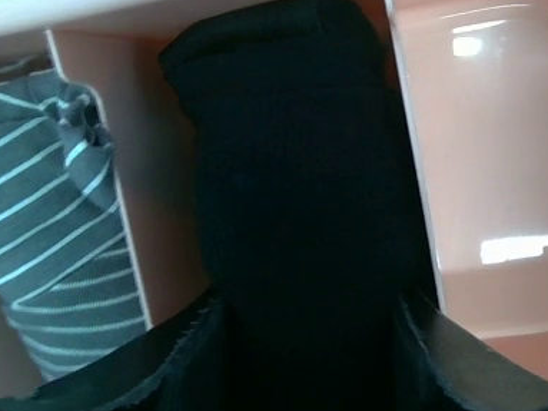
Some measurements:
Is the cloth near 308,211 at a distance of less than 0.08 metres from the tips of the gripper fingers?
Yes.
